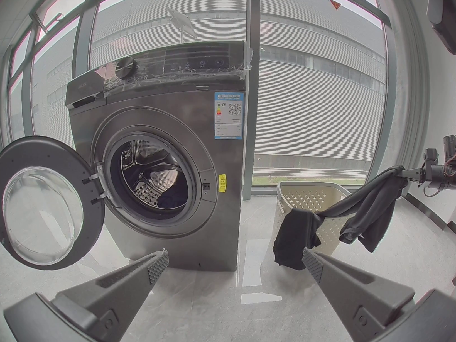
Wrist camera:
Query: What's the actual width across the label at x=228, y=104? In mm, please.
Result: ~67 mm
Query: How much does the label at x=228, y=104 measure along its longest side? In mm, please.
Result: ~109 mm
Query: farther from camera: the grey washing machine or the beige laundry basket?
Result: The beige laundry basket
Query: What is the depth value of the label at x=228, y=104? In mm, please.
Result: ~308 mm
